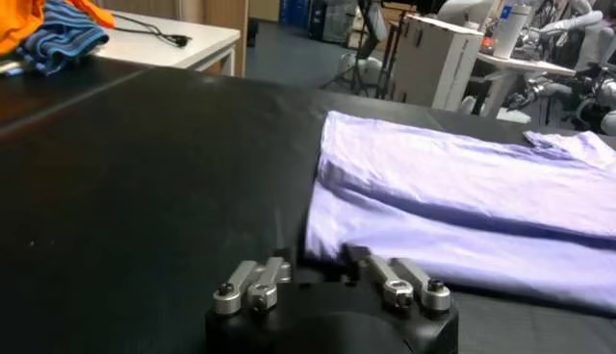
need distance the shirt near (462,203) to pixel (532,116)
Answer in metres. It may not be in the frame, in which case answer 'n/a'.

3.69

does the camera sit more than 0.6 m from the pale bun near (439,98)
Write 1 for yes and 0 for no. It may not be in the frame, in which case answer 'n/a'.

n/a

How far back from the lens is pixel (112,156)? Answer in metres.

0.31

